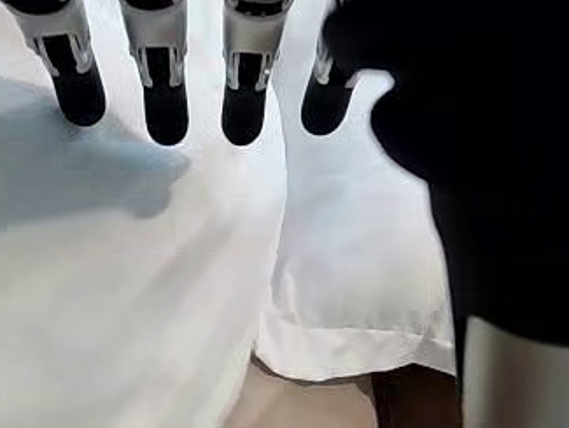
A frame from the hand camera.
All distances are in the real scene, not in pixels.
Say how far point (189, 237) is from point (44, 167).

Somewhere around 6.5 centimetres.

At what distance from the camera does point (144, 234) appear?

Somewhere near 20.9 centimetres.

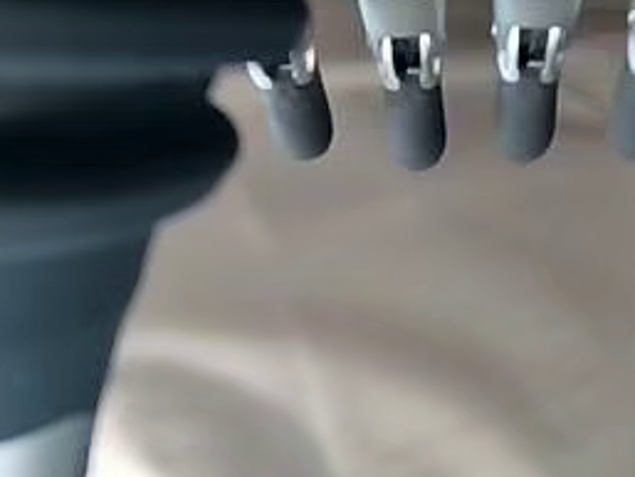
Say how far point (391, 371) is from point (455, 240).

Somewhere around 7.6 centimetres.

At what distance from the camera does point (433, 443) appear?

Somewhere near 33.0 centimetres.

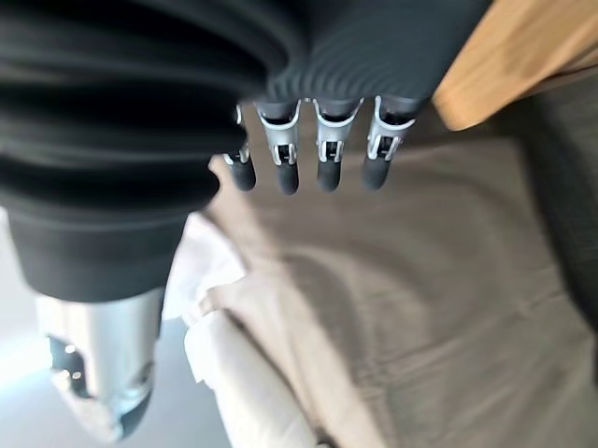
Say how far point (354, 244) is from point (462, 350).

Somewhere around 18.3 centimetres.

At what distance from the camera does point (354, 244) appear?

Somewhere near 36.5 centimetres.

